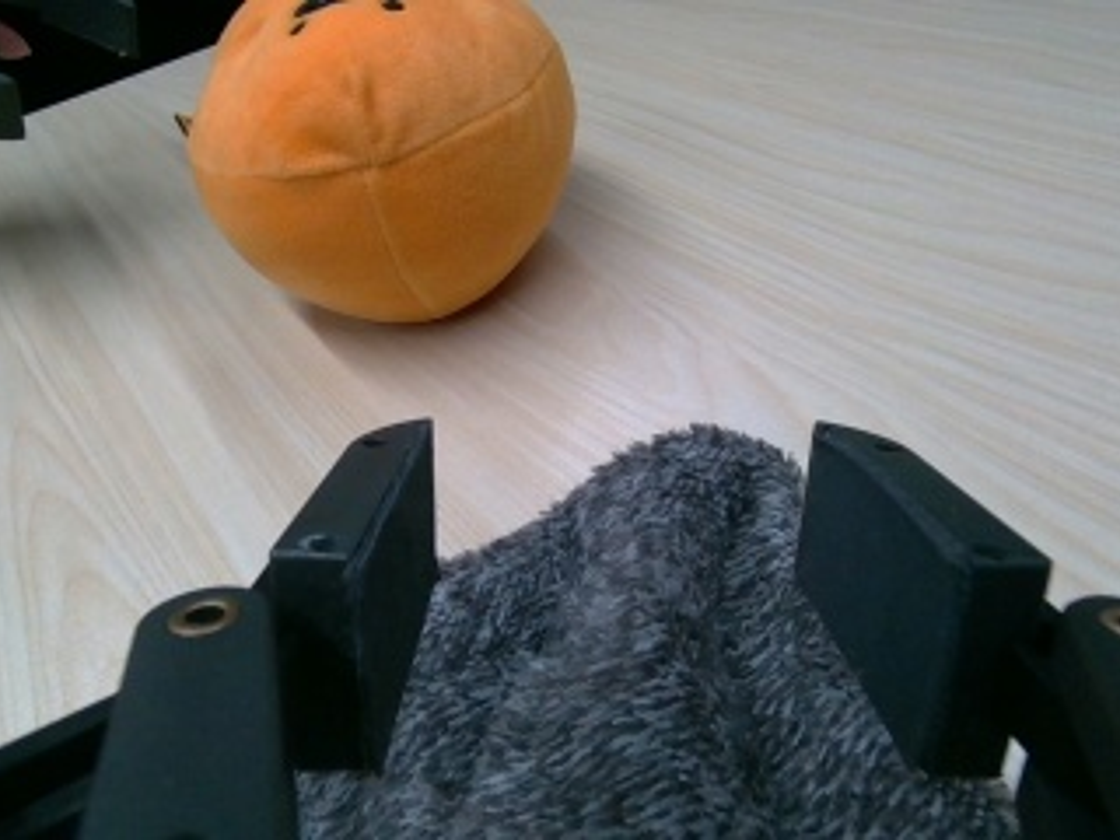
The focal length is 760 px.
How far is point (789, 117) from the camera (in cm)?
34.4
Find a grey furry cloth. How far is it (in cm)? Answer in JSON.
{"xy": [635, 701], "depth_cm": 13.0}
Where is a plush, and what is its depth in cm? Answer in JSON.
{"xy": [383, 127], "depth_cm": 20.5}
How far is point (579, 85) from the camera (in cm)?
40.7
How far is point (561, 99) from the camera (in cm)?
23.9
